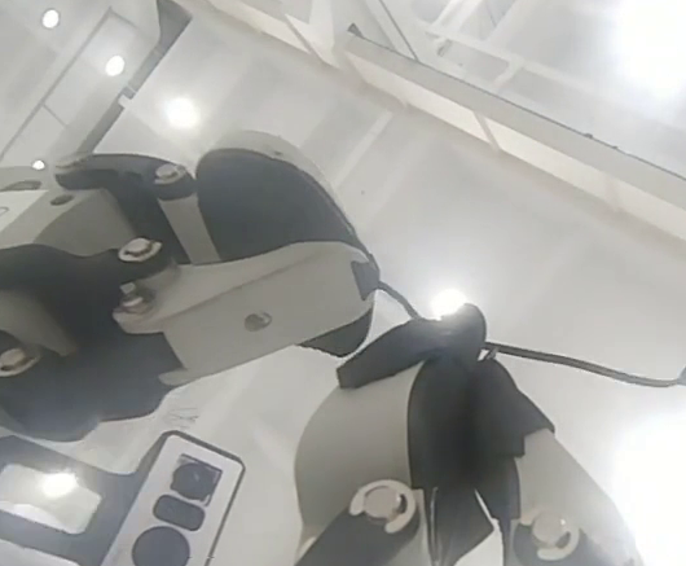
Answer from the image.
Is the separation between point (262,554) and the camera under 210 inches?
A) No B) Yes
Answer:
B)
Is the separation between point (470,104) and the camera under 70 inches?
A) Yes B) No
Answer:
B)
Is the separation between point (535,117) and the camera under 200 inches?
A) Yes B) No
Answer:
A)
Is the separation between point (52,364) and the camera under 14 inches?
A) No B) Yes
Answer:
B)
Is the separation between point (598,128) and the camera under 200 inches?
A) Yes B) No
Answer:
A)
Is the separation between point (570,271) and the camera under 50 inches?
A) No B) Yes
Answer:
A)
